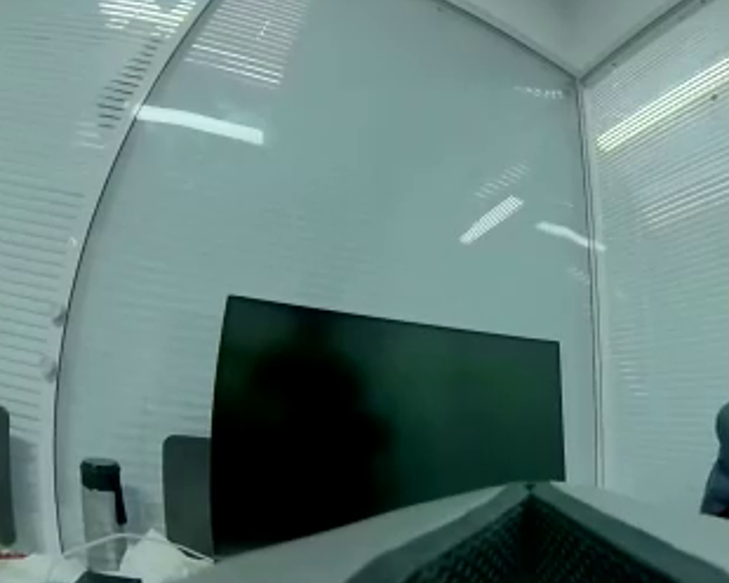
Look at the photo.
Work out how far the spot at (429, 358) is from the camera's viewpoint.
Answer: Relative to the camera, the spot at (429, 358) sits at a depth of 58.7 centimeters.
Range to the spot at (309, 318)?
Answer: The distance between the lens and the spot at (309, 318) is 56.1 centimeters.
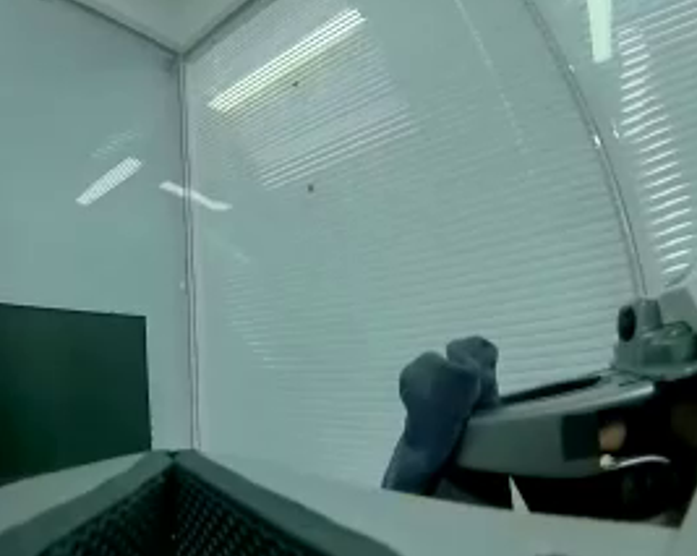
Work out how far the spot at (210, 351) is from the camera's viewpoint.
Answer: Relative to the camera, the spot at (210, 351) sits at a depth of 120.6 centimeters.
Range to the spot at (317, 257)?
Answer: The distance between the lens and the spot at (317, 257) is 108.5 centimeters.
